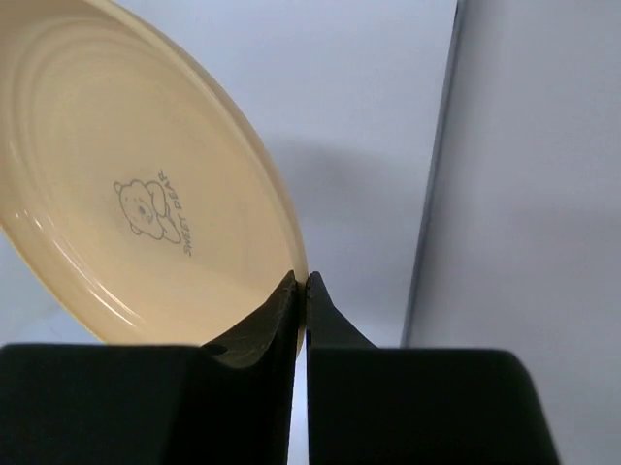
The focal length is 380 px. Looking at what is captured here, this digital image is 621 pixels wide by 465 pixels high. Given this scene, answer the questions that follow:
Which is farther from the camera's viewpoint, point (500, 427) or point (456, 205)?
point (456, 205)

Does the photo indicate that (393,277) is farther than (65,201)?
Yes

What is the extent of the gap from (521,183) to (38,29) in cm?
34.6

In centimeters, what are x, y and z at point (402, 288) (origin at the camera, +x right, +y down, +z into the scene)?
(9.5, 6.7, 43.4)

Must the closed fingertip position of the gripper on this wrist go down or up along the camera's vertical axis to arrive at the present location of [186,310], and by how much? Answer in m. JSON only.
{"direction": "down", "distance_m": 0.024}

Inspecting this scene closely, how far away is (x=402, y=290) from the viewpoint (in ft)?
1.423

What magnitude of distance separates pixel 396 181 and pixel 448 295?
0.137 meters

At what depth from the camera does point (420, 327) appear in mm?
431

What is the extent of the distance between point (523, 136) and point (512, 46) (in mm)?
91

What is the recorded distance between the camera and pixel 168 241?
191mm

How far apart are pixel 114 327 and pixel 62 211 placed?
7.1 centimetres

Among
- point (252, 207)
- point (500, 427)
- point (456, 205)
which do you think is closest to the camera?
point (500, 427)

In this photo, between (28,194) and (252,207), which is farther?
(28,194)

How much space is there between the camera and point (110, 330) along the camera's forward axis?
215 millimetres

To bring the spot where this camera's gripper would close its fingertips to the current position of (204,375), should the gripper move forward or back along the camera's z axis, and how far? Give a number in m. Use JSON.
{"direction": "back", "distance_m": 0.113}

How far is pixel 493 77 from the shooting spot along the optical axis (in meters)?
0.378

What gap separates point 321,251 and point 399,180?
11.9cm

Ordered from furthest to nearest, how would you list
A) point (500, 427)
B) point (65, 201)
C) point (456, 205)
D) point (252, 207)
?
point (456, 205) > point (65, 201) > point (252, 207) > point (500, 427)

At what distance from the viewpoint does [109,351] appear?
0.111 feet

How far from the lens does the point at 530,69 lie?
0.333m

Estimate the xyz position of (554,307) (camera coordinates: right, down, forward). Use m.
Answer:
(0.186, 0.061, 0.297)

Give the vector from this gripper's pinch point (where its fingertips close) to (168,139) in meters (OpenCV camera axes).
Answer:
(-0.058, -0.057, 0.012)

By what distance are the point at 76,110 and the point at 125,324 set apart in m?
0.117

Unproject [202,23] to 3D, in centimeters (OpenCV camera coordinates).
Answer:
(-12.5, -22.1, 40.4)

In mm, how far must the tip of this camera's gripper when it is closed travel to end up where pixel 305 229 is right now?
272

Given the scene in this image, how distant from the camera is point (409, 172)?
0.433 metres

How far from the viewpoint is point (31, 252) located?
0.687 feet
